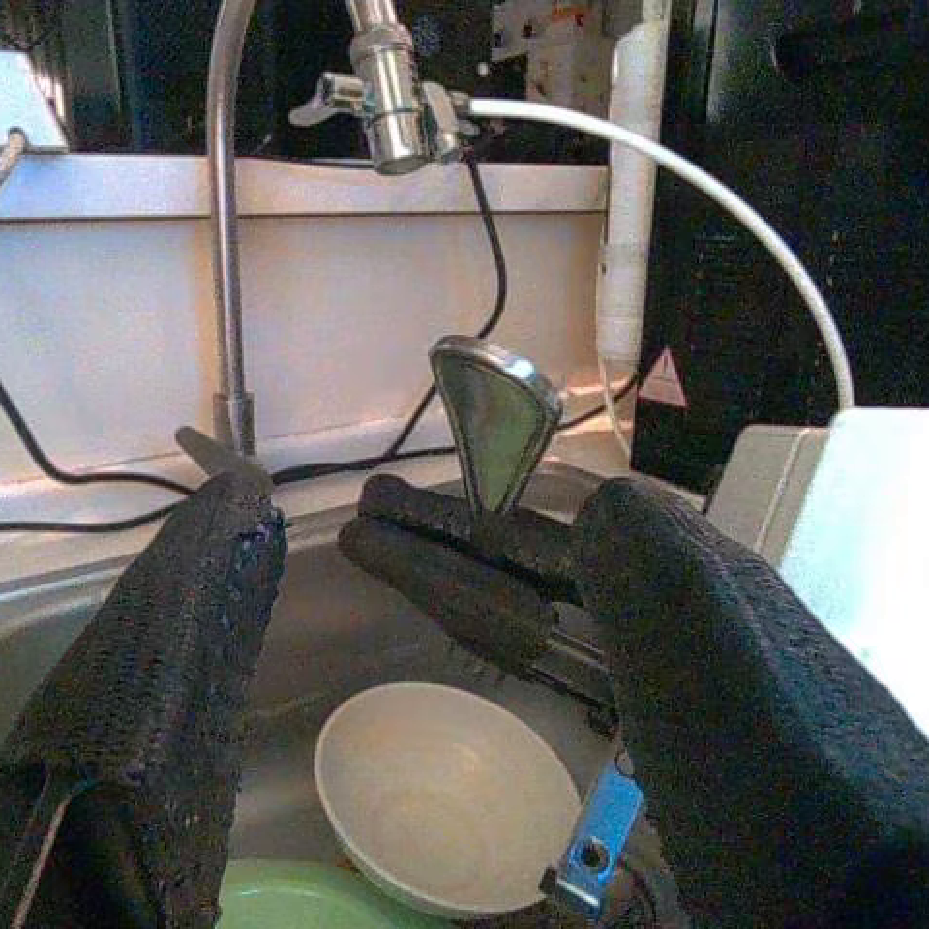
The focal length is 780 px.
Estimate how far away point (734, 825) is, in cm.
6.6
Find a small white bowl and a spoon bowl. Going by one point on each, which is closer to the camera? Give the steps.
Small white bowl: pixel (442, 794), depth ≈ 48.3 cm
Spoon bowl: pixel (496, 409), depth ≈ 20.1 cm
Compare the depths: 20.1 < 48.3
Closer to the camera: spoon bowl
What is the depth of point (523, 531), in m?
0.202
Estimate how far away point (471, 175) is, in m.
0.581
